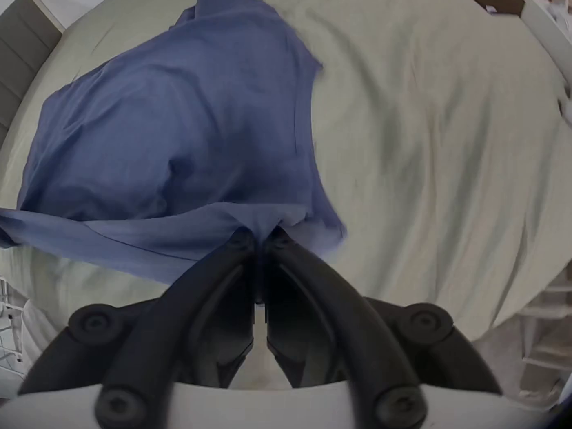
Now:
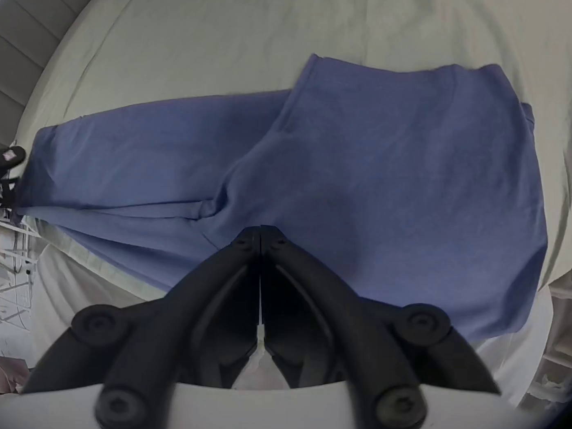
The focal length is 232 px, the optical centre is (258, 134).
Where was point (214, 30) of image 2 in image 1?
[127, 138]
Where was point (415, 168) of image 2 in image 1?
hidden
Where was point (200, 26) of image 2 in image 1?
[119, 130]
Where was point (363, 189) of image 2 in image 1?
hidden
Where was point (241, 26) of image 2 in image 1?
[145, 137]
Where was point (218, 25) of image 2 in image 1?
[130, 132]
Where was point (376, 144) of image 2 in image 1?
hidden
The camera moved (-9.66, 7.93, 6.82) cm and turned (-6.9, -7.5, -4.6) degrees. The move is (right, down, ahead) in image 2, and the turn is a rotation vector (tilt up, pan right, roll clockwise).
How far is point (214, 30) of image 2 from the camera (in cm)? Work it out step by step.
Same point in image 1: (127, 138)
Lens distortion: too large to triangulate
Estimated depth ~ 26.0 cm
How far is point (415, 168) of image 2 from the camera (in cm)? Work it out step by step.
Same point in image 1: hidden, so can't triangulate
Estimated depth ~ 13.1 cm
